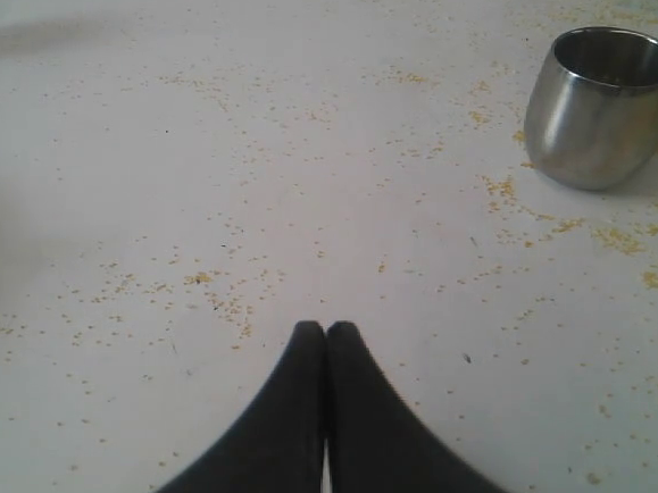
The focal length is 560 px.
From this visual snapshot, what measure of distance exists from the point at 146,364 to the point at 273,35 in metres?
0.346

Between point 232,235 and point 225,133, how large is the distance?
0.356 ft

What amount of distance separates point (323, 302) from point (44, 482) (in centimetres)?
14.3

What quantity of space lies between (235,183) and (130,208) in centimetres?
6.8

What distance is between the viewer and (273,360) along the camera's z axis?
0.269 meters

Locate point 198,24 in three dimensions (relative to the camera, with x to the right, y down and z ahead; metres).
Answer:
(-0.127, -0.215, 0.531)

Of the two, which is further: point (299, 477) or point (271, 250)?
point (271, 250)

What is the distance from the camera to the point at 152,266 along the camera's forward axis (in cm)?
31.5

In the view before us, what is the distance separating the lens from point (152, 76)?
1.529ft

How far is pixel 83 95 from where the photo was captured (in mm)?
450

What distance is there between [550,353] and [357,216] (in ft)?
0.423

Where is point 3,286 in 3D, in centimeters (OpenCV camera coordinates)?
(-17.8, 2.2, 30.8)

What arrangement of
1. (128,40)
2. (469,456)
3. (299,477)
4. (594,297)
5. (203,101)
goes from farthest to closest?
(128,40) > (203,101) > (594,297) > (469,456) > (299,477)

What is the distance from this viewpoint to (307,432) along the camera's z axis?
0.078 m

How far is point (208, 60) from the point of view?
481mm

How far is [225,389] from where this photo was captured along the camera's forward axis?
10.21 inches

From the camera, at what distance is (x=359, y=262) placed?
1.015 ft

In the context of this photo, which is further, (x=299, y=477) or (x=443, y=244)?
(x=443, y=244)

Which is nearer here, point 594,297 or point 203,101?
point 594,297

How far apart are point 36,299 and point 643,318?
0.309 metres

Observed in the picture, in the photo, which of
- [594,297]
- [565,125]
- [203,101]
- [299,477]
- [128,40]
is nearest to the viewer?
[299,477]

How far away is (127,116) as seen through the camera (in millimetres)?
426

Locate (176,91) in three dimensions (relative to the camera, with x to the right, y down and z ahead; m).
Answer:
(-0.124, -0.126, 0.448)
